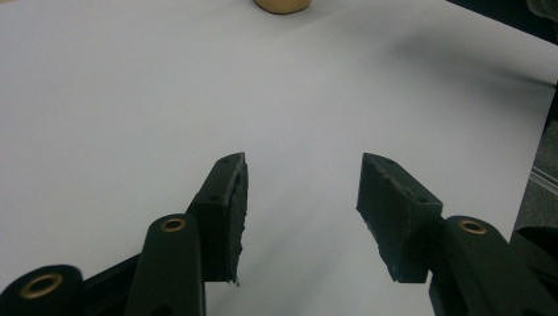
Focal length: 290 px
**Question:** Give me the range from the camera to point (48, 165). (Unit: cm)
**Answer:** The camera is 19.4cm from point (48, 165).

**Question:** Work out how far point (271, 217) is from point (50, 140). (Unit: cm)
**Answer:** I'd say 17.1cm.

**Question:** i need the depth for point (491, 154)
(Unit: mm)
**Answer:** That's 260mm.

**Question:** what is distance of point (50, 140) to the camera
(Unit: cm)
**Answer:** About 20.7cm from the camera.

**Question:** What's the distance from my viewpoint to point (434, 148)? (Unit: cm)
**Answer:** It's roughly 25.5cm from the lens.

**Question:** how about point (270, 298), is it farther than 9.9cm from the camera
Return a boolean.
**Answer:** true

